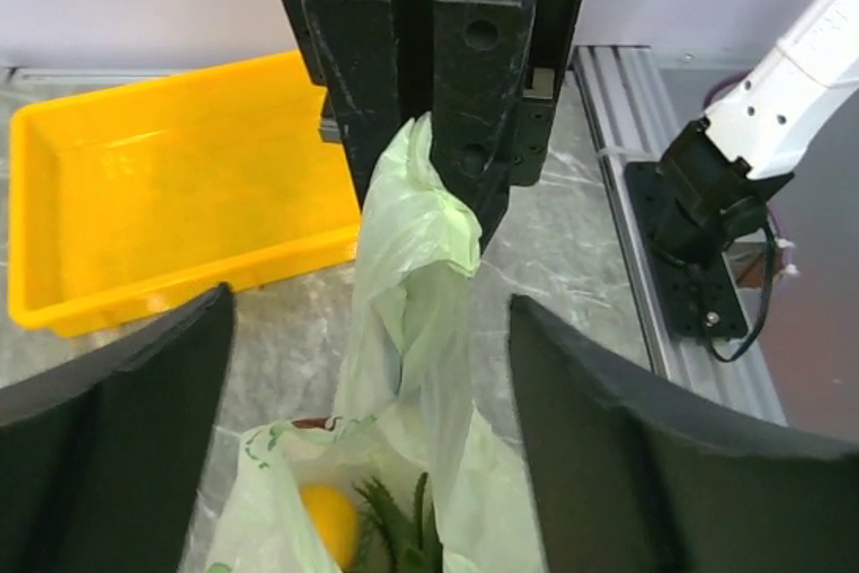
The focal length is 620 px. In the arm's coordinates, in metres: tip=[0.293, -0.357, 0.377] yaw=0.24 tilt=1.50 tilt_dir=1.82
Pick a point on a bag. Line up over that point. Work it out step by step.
Bag: pixel (420, 239)
Spot straight below the gripper: (388, 534)
Error right in the image ≈ 0.012 m
Error up in the image ≈ 0.017 m
Image right, in the arm's axes = (cos(yaw), sin(yaw)) = (cos(0.24), sin(0.24)) = (0.971, 0.238)
Image up, in the arm's axes = (-sin(yaw), cos(yaw)) = (-0.238, 0.971)
Move = error right · image right + error up · image up = 0.012 · (0.971, 0.238) + 0.017 · (-0.238, 0.971) = (0.008, 0.019) m
New position = tip + move = (0.293, -0.357) + (0.008, 0.019) = (0.301, -0.338) m
Distance to move = √(0.008² + 0.019²) = 0.021 m
Lined up before the move (within 0.02 m)? 0.021 ≥ 0.02, so no
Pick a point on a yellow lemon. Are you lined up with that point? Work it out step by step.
Yellow lemon: pixel (332, 518)
Spot straight below the gripper: (388, 534)
Error right in the image ≈ -0.035 m
Error up in the image ≈ 0.004 m
Image right, in the arm's axes = (cos(yaw), sin(yaw)) = (cos(0.24), sin(0.24)) = (0.971, 0.238)
Image up, in the arm's axes = (-sin(yaw), cos(yaw)) = (-0.238, 0.971)
Move = error right · image right + error up · image up = -0.035 · (0.971, 0.238) + 0.004 · (-0.238, 0.971) = (-0.035, -0.004) m
New position = tip + move = (0.293, -0.357) + (-0.035, -0.004) = (0.258, -0.361) m
Distance to move = √((-0.035)² + (-0.004)²) = 0.035 m
Lined up (within 0.02 m)? 0.035 ≥ 0.02, so no
